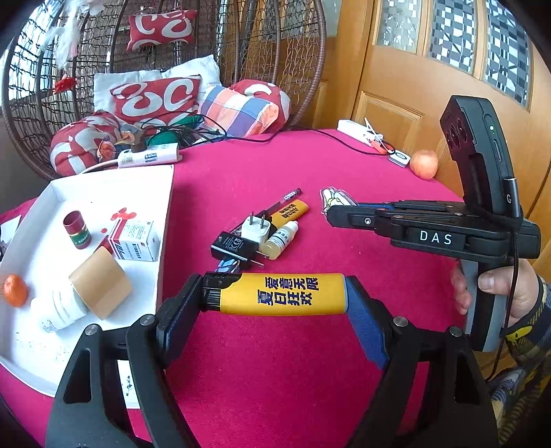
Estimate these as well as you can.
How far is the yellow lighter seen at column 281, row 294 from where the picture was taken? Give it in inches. 4.1in from the camera.
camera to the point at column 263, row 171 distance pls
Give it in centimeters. 37.5cm from the camera.
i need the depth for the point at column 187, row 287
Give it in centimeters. Around 9.8cm.
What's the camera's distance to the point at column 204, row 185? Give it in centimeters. That's 32.0cm.
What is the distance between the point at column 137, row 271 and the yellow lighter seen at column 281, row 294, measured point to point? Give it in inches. About 6.6in.
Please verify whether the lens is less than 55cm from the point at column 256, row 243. yes
